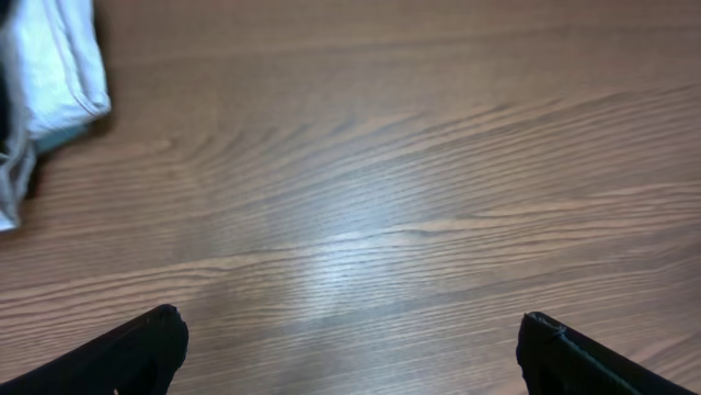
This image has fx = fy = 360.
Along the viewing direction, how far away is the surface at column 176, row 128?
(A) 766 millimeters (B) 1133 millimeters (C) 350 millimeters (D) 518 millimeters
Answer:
C
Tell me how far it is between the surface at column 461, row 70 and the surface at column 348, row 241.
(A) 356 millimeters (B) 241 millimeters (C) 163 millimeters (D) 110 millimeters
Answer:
B
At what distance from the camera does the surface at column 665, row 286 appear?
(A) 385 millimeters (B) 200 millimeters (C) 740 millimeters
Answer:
A
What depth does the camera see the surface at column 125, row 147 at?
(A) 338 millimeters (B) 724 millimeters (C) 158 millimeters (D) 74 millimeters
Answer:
A
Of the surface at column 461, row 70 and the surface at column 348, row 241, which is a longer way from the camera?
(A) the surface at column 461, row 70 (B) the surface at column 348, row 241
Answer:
A
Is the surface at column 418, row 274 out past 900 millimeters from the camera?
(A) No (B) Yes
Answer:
A
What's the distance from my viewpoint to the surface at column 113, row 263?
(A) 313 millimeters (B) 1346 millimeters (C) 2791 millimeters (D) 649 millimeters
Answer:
A
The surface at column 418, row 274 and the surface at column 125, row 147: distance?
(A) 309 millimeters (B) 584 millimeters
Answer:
A
